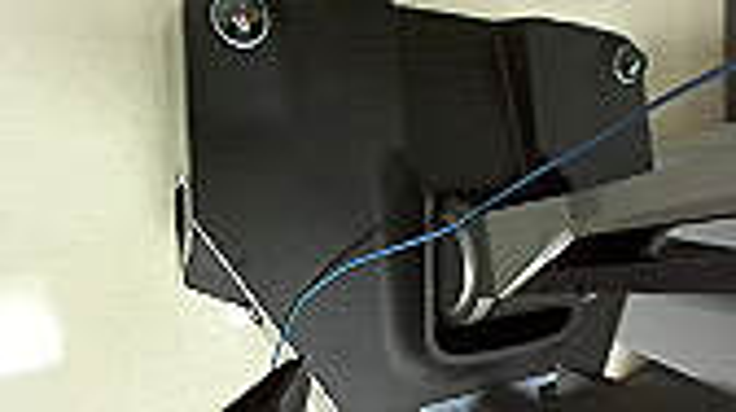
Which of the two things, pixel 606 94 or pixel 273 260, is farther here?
pixel 606 94

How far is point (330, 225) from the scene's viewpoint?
40.3 cm

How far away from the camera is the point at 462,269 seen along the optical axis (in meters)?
0.37

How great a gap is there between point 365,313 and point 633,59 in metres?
0.53

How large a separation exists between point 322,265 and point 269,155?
4.80 inches

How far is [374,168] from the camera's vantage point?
422 mm

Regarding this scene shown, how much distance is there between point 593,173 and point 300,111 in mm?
414

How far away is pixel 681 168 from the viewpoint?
237mm

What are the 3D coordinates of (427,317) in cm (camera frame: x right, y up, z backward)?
(6.0, -11.3, -40.0)

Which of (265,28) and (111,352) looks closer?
(265,28)

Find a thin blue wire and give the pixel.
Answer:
(374, 256)

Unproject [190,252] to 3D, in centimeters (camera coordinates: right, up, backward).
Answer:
(-17.0, -4.4, -37.9)

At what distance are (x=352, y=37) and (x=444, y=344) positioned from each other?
13.55 inches

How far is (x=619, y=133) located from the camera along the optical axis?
22.71 inches

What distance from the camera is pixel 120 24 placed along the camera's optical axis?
0.61 metres

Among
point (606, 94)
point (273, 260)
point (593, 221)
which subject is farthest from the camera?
point (606, 94)

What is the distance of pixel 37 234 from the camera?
23.15 inches

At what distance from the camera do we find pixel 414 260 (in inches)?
16.08
